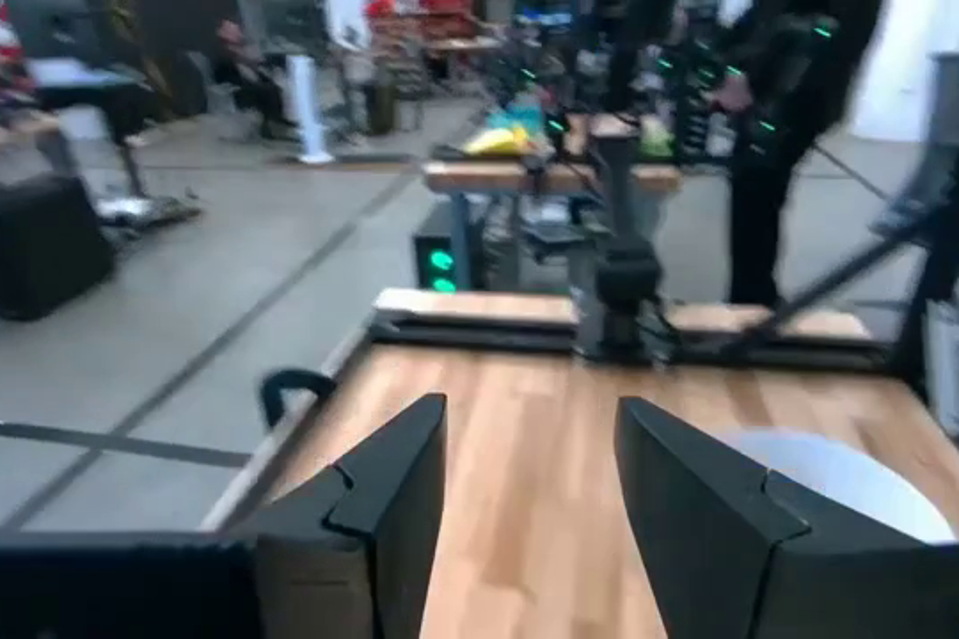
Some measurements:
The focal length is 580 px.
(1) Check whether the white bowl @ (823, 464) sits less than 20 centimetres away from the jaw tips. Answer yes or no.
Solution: no
